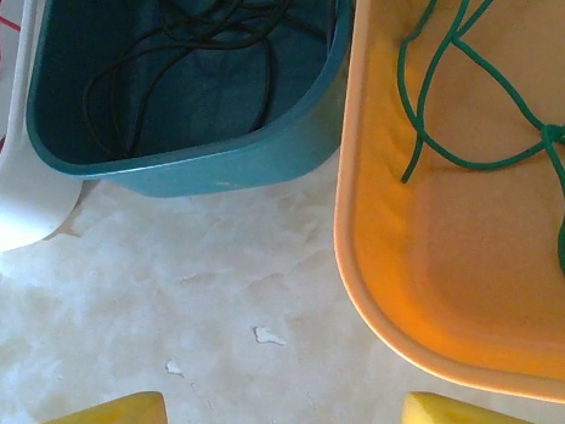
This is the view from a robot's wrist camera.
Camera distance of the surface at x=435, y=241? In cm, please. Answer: About 20.8 cm
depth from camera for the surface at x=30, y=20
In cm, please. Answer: About 26.1 cm
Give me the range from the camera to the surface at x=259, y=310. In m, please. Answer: About 0.230 m
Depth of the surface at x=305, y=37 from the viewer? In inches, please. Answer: About 10.6 in
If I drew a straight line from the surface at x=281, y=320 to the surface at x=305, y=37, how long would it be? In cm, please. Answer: About 15.5 cm
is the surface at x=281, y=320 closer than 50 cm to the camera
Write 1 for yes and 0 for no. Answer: 1
